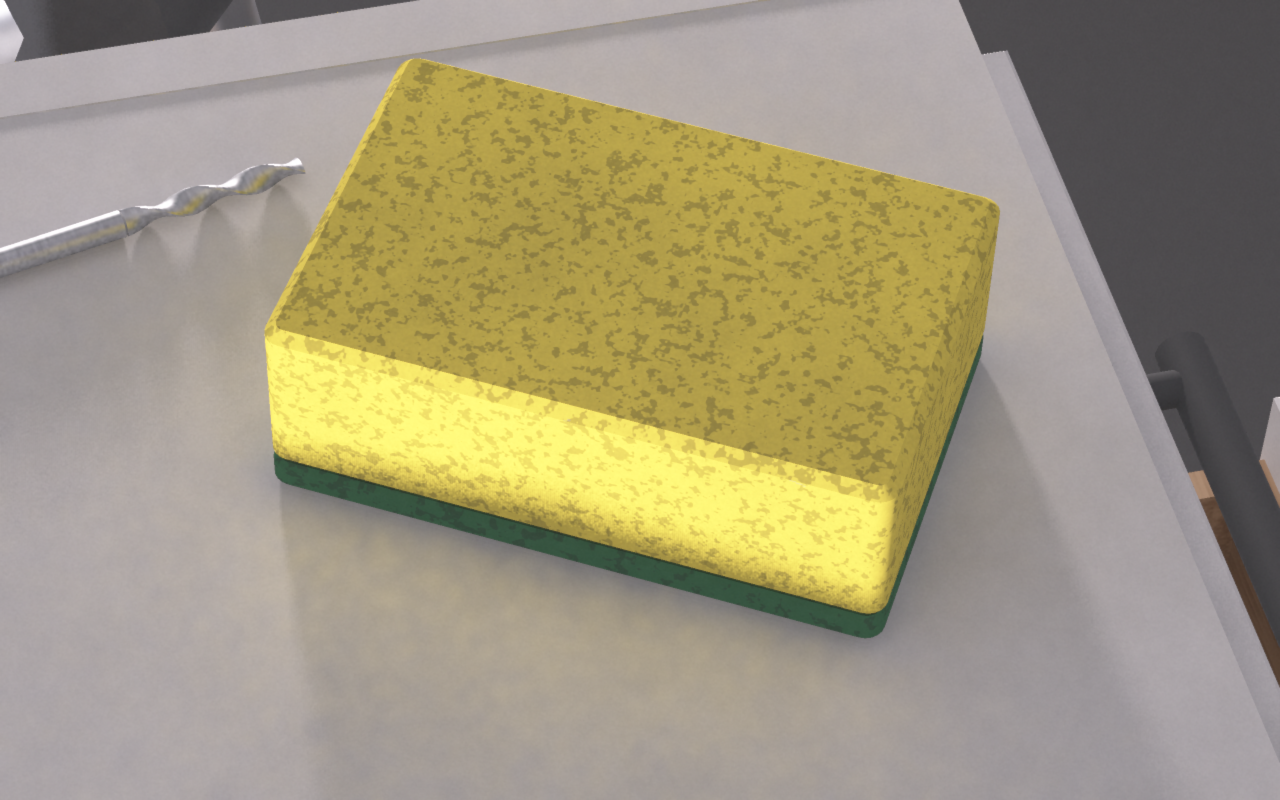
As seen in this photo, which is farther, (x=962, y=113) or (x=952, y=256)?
(x=962, y=113)

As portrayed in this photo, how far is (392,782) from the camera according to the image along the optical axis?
0.666m

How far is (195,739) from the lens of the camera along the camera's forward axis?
671 mm

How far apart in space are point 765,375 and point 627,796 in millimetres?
74

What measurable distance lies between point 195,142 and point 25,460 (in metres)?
0.082

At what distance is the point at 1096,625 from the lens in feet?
2.266

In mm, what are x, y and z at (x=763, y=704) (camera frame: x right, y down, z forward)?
(21, 52, 678)

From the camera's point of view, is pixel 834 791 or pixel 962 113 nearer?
pixel 834 791

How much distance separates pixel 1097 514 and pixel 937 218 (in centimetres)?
6.0

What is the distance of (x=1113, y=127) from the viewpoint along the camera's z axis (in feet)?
8.151

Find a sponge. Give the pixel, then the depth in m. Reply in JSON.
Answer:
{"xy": [633, 344], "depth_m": 0.677}

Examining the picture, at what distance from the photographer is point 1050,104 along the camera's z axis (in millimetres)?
2496

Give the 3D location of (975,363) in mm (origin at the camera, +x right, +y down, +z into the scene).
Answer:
(61, -7, 723)

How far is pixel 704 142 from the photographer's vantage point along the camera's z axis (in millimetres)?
708

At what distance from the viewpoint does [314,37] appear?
2.555 feet

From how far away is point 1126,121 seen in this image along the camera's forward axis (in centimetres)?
248.8

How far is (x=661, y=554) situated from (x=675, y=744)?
3.5 centimetres
